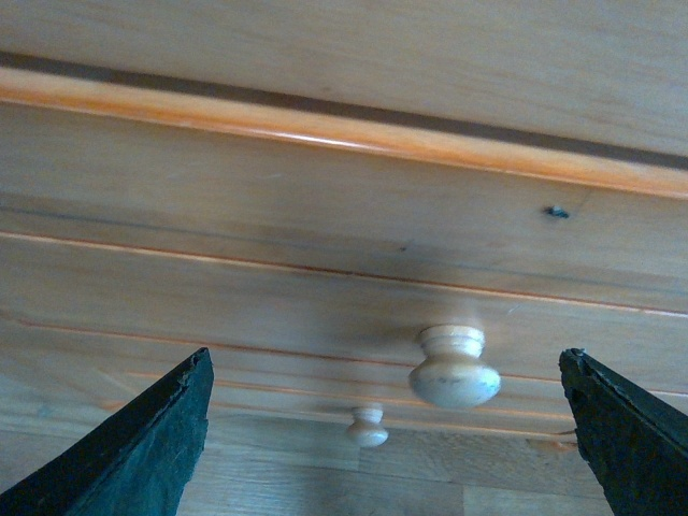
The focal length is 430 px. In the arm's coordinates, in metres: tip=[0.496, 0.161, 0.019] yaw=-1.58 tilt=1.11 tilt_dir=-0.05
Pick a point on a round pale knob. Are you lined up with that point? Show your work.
Round pale knob: pixel (454, 367)
Spot straight below the gripper: (319, 497)
Offset right in the image ≈ 0.022 m
Offset up in the image ≈ 0.002 m
Image right, in the arm's axes = (cos(yaw), sin(yaw)) = (cos(-1.58), sin(-1.58)) = (-0.009, -1.000)
Image up, in the arm's axes = (-sin(yaw), cos(yaw)) = (1.000, -0.009)
Move = offset right × image right + offset up × image up = 0.022 × (-0.009, -1.000) + 0.002 × (1.000, -0.009) = (0.002, -0.022) m
Target = tip + move = (0.496, 0.161) + (0.002, -0.022) = (0.498, 0.139) m
Distance to move = √(0.002² + (-0.022)²) = 0.022 m
Lined up (within 0.02 m)? 0.022 ≥ 0.02, so no
